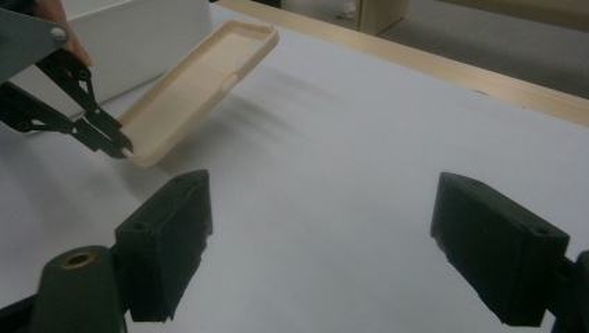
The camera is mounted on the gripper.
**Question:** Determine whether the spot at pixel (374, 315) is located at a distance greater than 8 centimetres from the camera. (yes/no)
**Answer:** Yes.

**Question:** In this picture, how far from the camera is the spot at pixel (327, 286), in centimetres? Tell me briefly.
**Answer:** Measured from the camera, the spot at pixel (327, 286) is 20.3 centimetres away.

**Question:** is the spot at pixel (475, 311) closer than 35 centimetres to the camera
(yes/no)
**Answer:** Yes.

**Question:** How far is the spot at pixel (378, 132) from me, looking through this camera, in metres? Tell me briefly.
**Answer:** The distance between the lens and the spot at pixel (378, 132) is 0.305 metres.

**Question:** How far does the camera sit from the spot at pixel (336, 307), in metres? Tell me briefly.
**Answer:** In camera coordinates, the spot at pixel (336, 307) has a depth of 0.194 metres.

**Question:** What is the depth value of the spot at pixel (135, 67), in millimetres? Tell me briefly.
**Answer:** The spot at pixel (135, 67) sits 361 millimetres from the camera.

